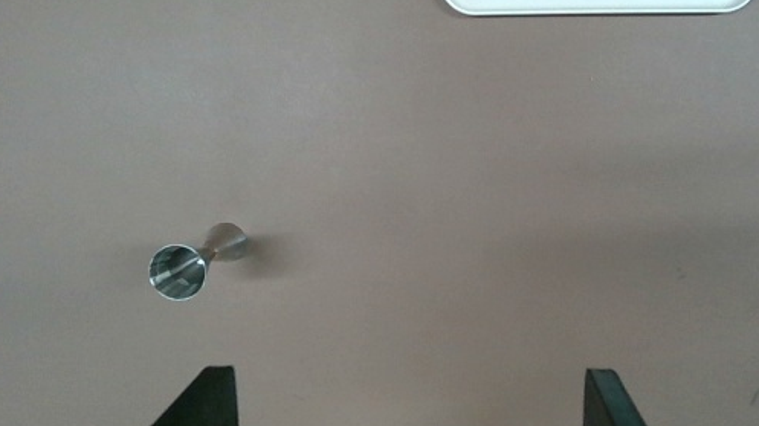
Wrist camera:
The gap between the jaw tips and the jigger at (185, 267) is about 39cm.
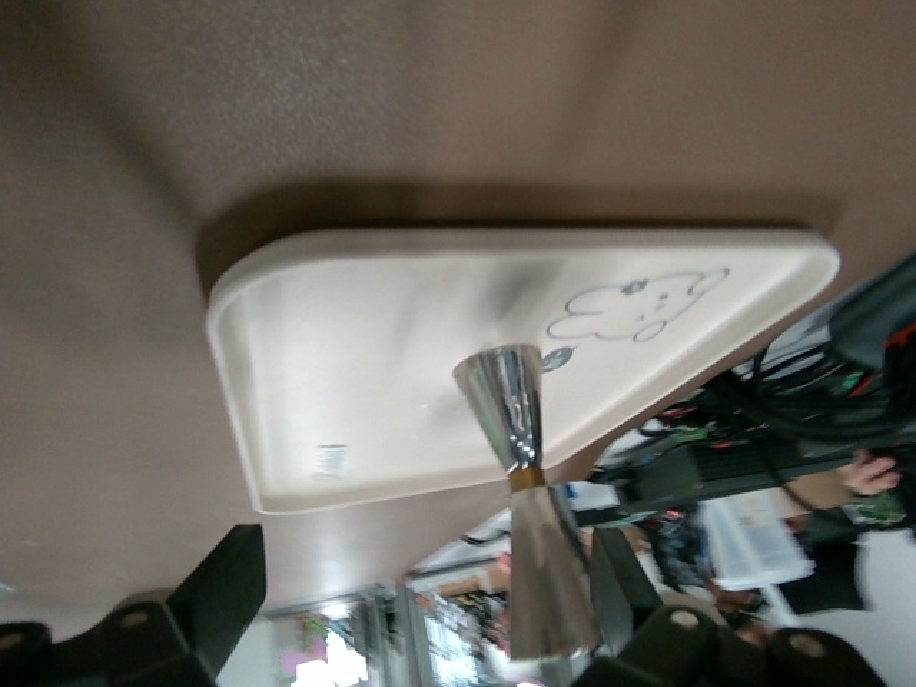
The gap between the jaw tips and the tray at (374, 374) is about 9cm.
